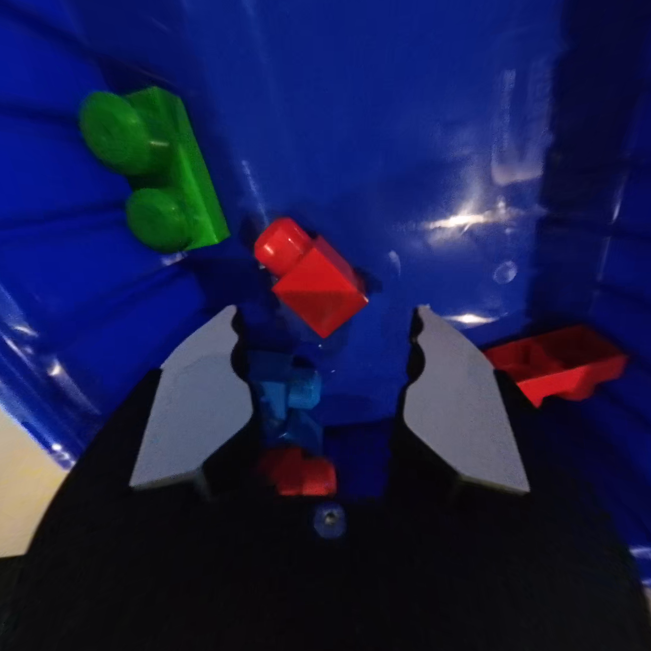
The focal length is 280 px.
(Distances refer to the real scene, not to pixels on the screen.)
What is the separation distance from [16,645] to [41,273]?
9.3 cm

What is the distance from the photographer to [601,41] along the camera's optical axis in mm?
116

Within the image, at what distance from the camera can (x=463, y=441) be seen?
0.067m

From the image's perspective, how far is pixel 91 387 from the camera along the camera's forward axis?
0.100 m

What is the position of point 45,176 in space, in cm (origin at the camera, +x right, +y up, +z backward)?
(-9.5, 5.0, -9.6)

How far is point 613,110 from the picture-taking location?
0.414ft

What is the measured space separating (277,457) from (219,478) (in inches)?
5.12

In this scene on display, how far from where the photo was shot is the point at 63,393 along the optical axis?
9.2cm

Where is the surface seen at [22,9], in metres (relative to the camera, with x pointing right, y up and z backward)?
(-0.105, 0.109, -0.098)

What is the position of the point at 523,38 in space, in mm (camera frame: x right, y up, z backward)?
(83, 120, -117)

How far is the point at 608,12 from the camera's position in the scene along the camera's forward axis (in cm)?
11.2

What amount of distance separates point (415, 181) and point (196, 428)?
5.74 inches

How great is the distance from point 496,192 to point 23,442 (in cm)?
40.1

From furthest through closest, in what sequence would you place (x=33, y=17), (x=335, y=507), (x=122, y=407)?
(x=33, y=17) → (x=122, y=407) → (x=335, y=507)

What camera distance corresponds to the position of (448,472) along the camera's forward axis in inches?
2.44

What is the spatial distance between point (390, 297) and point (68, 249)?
15.0cm

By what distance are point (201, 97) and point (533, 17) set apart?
144 mm

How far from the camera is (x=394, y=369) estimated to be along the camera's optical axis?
19.8 centimetres

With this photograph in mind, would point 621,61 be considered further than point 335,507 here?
Yes

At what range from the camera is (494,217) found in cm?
14.9

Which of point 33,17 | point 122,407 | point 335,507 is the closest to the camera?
point 335,507

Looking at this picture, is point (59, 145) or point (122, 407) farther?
point (59, 145)

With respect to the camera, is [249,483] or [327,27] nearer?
[249,483]
